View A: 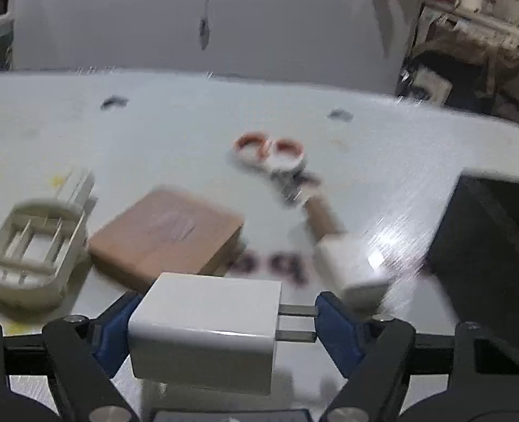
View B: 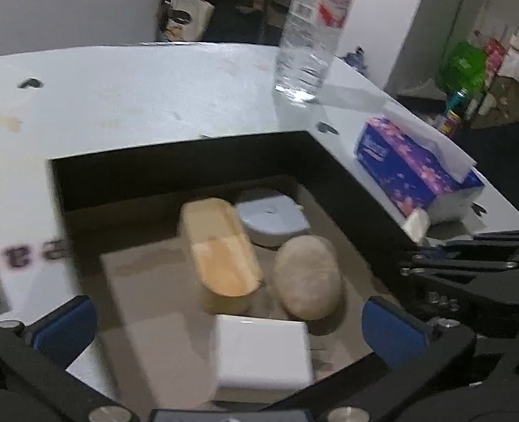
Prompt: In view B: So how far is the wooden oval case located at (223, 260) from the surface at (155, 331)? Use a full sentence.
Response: The wooden oval case located at (223, 260) and the surface at (155, 331) are 6.1 cm apart.

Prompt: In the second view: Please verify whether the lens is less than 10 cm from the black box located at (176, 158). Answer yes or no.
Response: no

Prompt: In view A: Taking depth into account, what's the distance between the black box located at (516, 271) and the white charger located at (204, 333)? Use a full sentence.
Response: The 3D distance between the black box located at (516, 271) and the white charger located at (204, 333) comes to 15.1 cm.

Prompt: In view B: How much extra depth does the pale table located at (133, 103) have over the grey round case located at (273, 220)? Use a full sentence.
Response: The depth of the pale table located at (133, 103) exceeds that of the grey round case located at (273, 220) by 10.6 cm.

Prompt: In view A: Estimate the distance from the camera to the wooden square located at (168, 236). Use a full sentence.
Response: The camera sees the wooden square located at (168, 236) at a depth of 21.9 cm.

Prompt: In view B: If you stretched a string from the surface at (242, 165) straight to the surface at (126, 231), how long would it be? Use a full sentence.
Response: The real-world distance between the surface at (242, 165) and the surface at (126, 231) is approximately 10.0 cm.

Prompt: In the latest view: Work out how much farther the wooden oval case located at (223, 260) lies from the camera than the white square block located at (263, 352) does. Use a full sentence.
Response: The front-to-back separation from the white square block located at (263, 352) back to the wooden oval case located at (223, 260) is 4.5 cm.

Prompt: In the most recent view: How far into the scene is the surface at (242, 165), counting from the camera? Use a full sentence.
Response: The distance from the camera to the surface at (242, 165) is 30.4 cm.

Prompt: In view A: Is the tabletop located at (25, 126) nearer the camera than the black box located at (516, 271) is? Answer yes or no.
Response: no

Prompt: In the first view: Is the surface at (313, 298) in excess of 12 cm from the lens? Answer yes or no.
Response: yes

